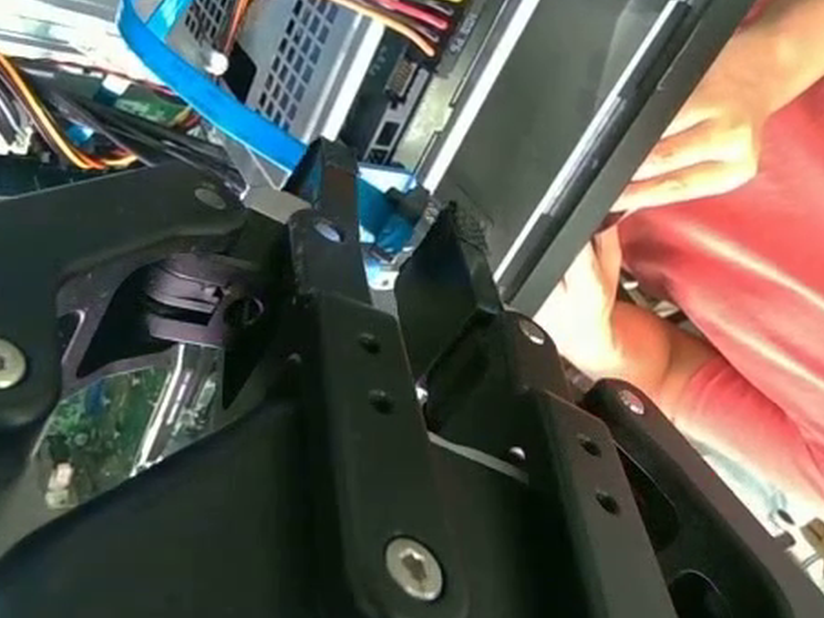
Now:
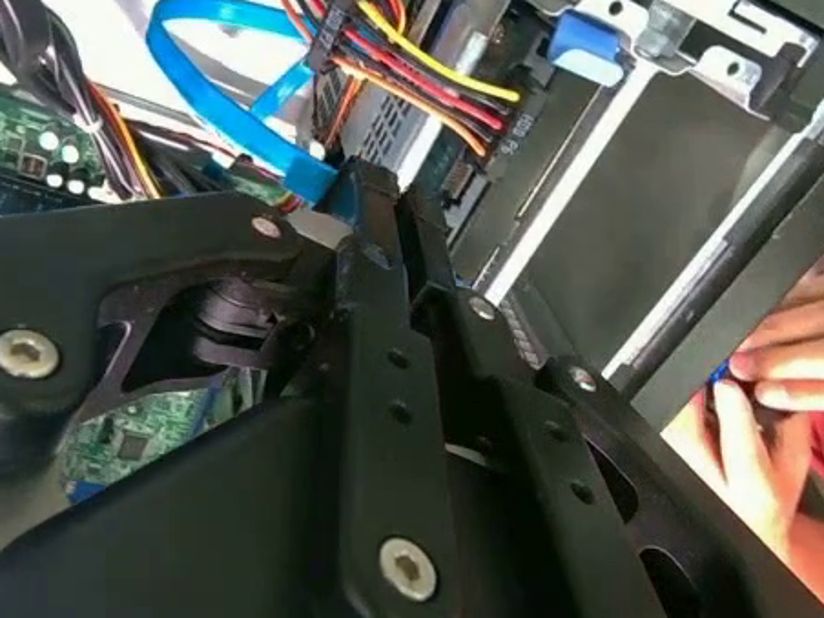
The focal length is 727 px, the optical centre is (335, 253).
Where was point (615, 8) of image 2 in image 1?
out of view
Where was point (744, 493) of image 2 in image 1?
[586, 292]
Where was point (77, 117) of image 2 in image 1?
out of view
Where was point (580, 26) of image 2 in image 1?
out of view
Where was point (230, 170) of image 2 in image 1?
[125, 95]
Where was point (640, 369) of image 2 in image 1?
[556, 216]
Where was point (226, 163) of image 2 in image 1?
[120, 88]
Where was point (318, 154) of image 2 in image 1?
[222, 67]
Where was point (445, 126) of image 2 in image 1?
[391, 31]
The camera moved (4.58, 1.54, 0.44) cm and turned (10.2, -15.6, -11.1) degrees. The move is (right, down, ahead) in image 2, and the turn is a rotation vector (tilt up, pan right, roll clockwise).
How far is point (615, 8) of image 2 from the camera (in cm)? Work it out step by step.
Same point in image 1: out of view, so can't triangulate
Estimated depth ≈ 16.1 cm
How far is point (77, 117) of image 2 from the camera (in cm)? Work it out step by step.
Same point in image 1: out of view, so can't triangulate
Estimated depth ≈ 24.9 cm
